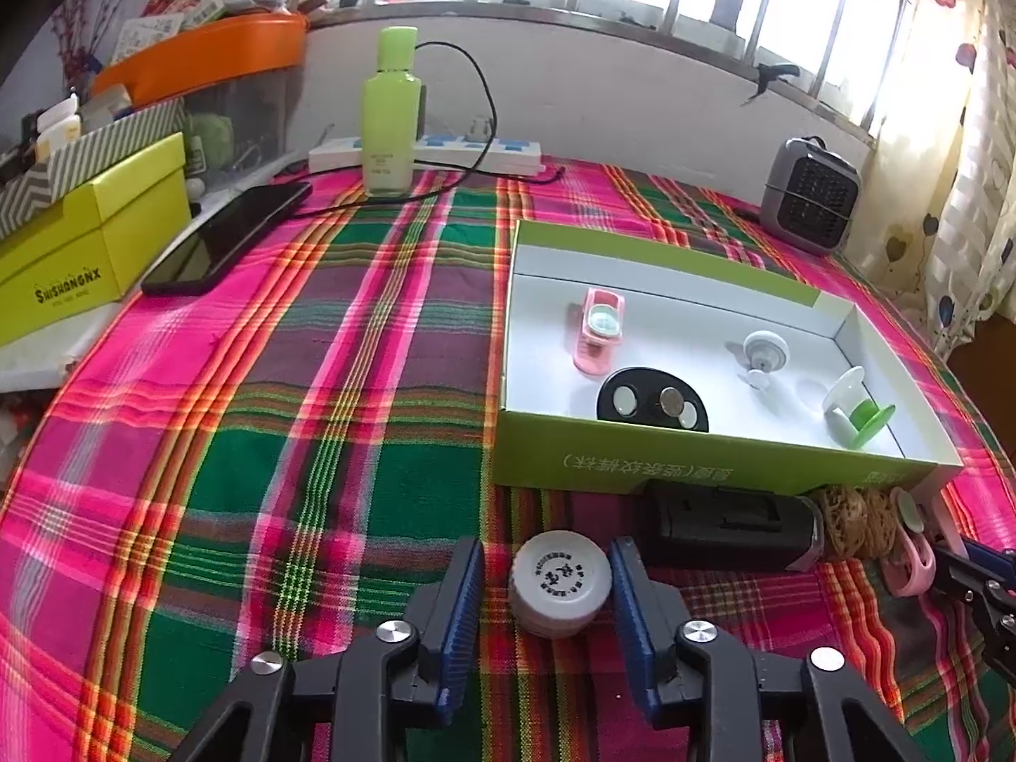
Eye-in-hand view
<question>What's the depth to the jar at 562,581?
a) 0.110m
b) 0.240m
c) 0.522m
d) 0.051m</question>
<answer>a</answer>
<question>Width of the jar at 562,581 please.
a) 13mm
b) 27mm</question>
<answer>b</answer>
